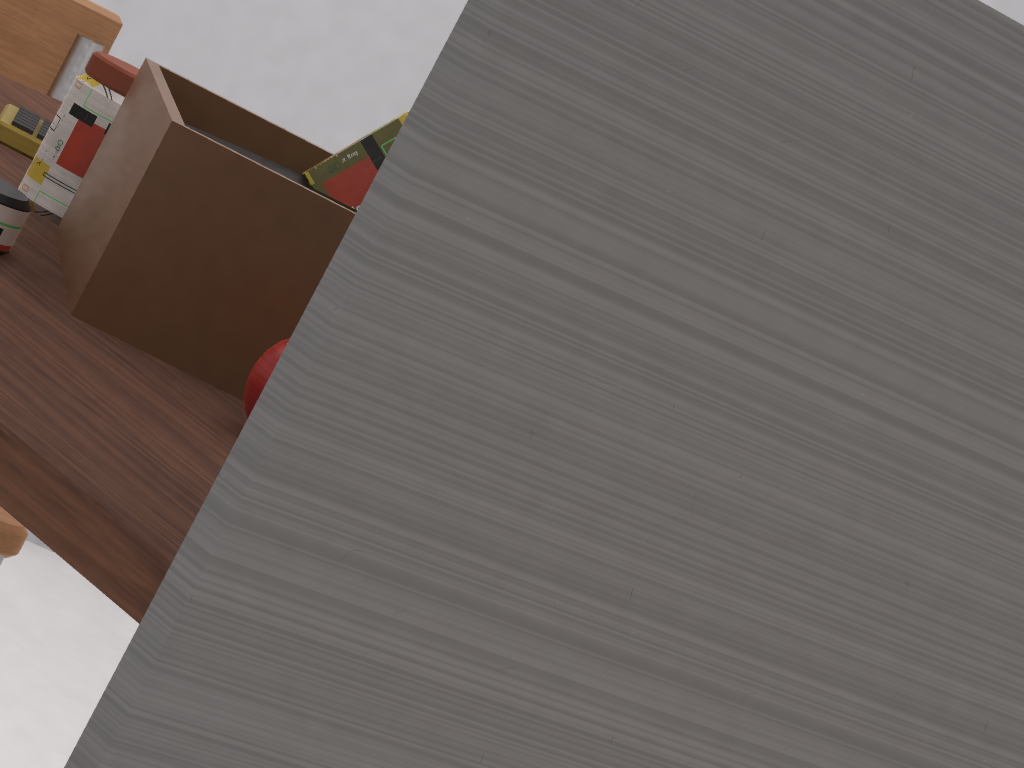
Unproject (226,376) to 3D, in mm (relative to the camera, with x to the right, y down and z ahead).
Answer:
(-157, -4, 2398)

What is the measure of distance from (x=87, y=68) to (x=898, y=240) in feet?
2.787

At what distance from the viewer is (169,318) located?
2388 mm

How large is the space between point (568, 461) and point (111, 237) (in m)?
0.523

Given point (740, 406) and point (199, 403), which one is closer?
point (740, 406)

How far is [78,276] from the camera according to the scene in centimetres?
243.6

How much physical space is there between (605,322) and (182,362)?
0.536m

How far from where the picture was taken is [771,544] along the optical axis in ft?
6.638

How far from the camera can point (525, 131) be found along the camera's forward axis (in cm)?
183.5

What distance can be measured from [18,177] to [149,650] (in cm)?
103.4

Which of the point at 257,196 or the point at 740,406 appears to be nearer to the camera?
the point at 740,406

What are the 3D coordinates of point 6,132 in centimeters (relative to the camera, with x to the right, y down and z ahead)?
(-34.1, -16.9, 294.7)

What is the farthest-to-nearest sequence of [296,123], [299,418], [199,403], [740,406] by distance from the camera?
[296,123] > [199,403] > [740,406] > [299,418]

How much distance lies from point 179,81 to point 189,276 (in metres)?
0.300

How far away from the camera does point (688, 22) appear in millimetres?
1864

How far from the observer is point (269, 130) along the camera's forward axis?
2670 mm

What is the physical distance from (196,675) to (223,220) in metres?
0.573

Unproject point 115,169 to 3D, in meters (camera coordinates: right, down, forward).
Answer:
(-0.228, -0.124, 2.519)

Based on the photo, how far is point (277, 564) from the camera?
185.2 cm

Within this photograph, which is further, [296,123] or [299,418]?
[296,123]

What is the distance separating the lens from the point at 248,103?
596.6cm

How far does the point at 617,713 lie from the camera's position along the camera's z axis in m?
2.009

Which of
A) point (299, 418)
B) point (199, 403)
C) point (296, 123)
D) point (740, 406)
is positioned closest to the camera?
point (299, 418)
